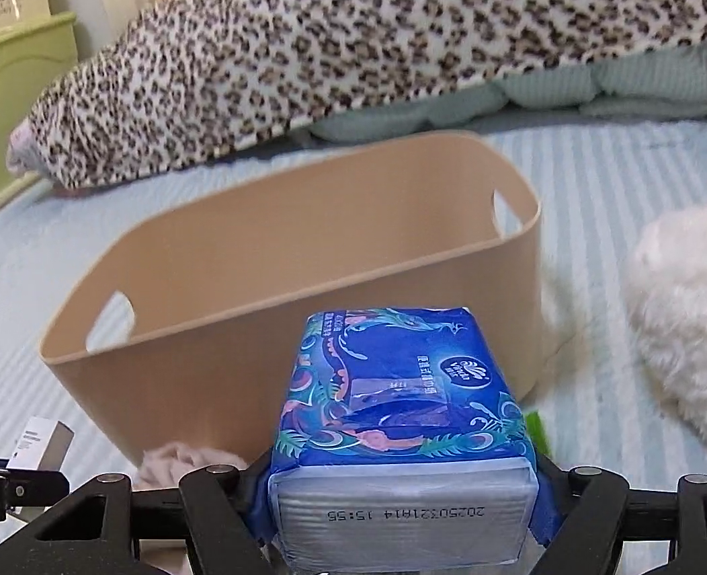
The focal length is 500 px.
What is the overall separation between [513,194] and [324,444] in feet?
0.76

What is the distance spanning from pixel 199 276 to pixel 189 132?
0.48 meters

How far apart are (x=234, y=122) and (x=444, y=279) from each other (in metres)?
0.66

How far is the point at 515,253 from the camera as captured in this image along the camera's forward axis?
21.8cm

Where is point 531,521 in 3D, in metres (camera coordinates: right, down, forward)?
(0.037, 0.050, 0.094)

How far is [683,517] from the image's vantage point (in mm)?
64

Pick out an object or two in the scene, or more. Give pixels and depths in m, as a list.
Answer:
- leopard-print blanket (423, 21): 0.607 m
- blue tissue pack (402, 419): 0.111 m
- pale green quilt (544, 91): 0.666 m

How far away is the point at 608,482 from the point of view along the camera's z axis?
0.08 metres

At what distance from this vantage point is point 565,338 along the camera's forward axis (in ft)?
1.02

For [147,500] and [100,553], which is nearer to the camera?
[100,553]

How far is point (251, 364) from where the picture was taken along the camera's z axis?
0.24 meters

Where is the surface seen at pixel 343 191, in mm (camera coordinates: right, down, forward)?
(-9, -77, 401)

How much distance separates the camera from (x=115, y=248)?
375 mm

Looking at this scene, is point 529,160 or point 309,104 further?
point 309,104

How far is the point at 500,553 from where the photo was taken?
0.321ft

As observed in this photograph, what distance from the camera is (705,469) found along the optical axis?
202 millimetres

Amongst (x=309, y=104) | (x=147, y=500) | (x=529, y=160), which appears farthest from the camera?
(x=309, y=104)

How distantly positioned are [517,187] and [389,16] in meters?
0.46
